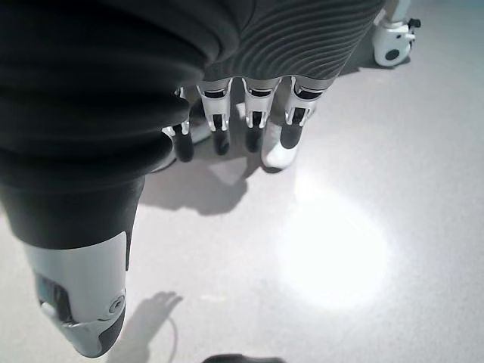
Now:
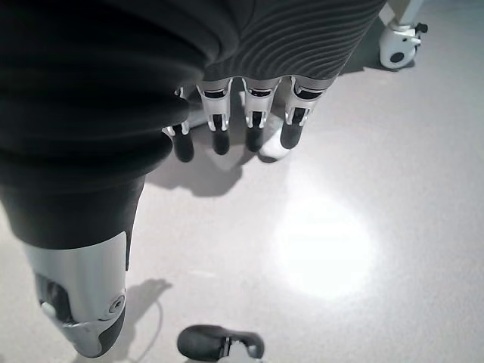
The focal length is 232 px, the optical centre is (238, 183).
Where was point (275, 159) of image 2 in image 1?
[280, 169]
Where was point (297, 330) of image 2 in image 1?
[324, 351]
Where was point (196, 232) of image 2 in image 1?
[205, 253]
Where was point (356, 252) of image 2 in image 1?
[376, 260]
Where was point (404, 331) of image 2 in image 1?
[438, 340]
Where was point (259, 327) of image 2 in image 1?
[282, 352]
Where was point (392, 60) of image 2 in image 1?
[387, 57]
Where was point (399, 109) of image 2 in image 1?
[400, 106]
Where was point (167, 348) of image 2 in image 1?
out of view
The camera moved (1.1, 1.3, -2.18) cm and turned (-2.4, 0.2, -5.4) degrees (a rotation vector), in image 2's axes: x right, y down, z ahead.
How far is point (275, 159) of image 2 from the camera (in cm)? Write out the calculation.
In image 1: (280, 169)
Lens distortion: small
Without the rotation = (280, 169) rotated by (2.4, -0.2, 5.4) degrees = (281, 163)
Disparity in x = 281 - 275 = 6 px, too small to triangulate
Estimated depth ≈ 63.3 cm
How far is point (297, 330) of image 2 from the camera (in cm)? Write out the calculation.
In image 1: (324, 351)
Lens distortion: small
Without the rotation = (324, 351) rotated by (2.4, -0.2, 5.4) degrees = (305, 343)
Disparity in y = 343 - 330 = 13 px
Pixels from centre = 343 - 183 = 160 px
Depth = (focal length * move down - pixels from centre * move ahead) / disparity = (232 * 1.3 - 160 * (-2.18)) / 13 = (301.6 - (-348.8)) / 13 = 650.4 / 13 = 50.0 cm
